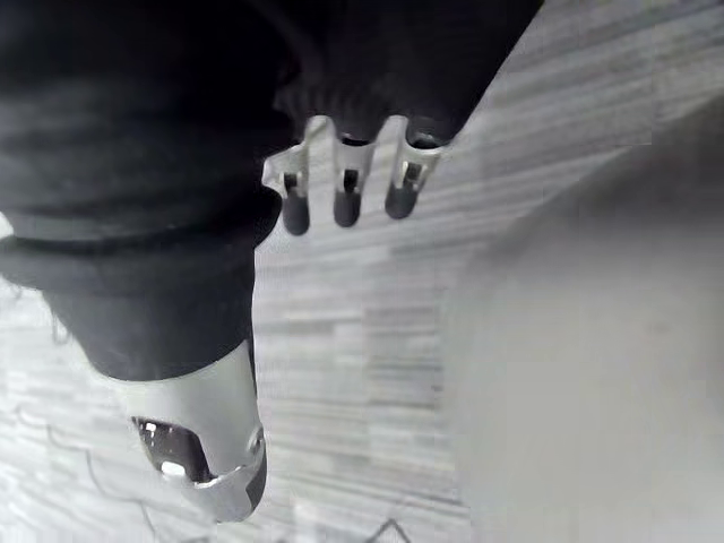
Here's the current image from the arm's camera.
The spot at <492, 34> appears at a camera distance of 5.8 cm.
The vector from the spot at <666, 55> to the spot at <406, 523> has a length of 89.9 cm.
The distance from the camera to the spot at <87, 483> comes out to 130.5 cm.
The distance separating the spot at <401, 291> and the spot at <475, 84> is roughly 63.3 cm.
The z-distance from the camera to the spot at <475, 84> is 7.2 cm.
In camera coordinates, the spot at <406, 523> has a depth of 66.3 cm.
Of the spot at <326, 451> and the spot at <666, 55>, the more distant from the viewpoint is the spot at <326, 451>.
